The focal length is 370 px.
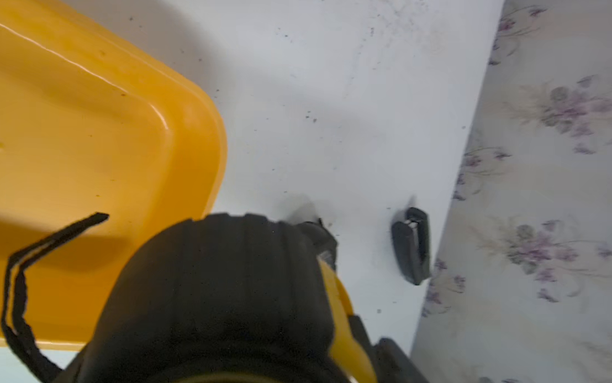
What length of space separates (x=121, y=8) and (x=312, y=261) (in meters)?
0.242

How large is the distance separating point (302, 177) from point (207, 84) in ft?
0.488

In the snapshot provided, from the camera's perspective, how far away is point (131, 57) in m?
0.192

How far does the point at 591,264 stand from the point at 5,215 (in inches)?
28.22

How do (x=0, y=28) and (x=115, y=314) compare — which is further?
(x=0, y=28)

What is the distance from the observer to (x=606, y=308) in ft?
1.978

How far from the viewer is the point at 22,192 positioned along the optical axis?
8.62 inches

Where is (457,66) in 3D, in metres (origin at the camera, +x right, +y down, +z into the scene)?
(0.217, -0.176, 0.573)

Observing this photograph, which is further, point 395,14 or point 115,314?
point 395,14

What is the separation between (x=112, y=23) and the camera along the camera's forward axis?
232mm

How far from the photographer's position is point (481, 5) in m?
0.584

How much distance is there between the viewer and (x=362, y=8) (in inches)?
15.93

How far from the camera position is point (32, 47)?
20.0cm

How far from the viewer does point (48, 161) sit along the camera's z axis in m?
0.224

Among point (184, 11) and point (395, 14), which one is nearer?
point (184, 11)

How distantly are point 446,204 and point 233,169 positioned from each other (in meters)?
0.426

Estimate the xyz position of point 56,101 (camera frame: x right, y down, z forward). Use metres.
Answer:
(-0.164, -0.055, 0.218)

